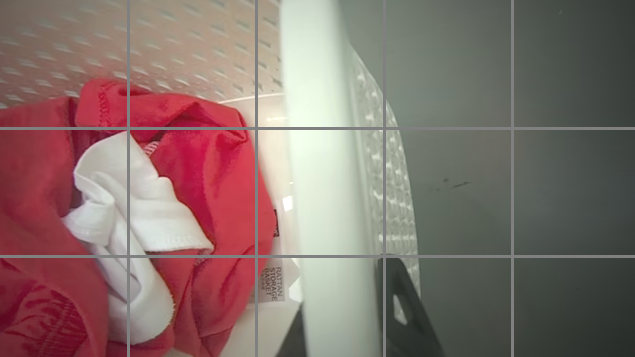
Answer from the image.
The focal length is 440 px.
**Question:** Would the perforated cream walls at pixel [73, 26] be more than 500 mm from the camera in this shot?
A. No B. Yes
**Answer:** A

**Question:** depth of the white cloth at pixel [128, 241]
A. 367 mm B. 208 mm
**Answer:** B

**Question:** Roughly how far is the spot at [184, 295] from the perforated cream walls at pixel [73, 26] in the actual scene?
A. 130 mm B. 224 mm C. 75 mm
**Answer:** A

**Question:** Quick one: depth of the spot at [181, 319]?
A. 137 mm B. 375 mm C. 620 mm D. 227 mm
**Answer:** D

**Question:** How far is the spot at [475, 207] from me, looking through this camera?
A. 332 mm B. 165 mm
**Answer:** A

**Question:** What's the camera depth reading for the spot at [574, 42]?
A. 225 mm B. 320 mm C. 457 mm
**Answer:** B

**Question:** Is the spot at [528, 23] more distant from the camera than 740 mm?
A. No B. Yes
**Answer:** A

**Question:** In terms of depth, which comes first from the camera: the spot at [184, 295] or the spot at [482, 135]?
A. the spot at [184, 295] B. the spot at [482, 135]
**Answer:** A

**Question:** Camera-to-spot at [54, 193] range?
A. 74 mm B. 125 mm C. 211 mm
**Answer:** C

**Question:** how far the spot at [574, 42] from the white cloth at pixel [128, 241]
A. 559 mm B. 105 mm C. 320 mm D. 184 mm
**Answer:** C

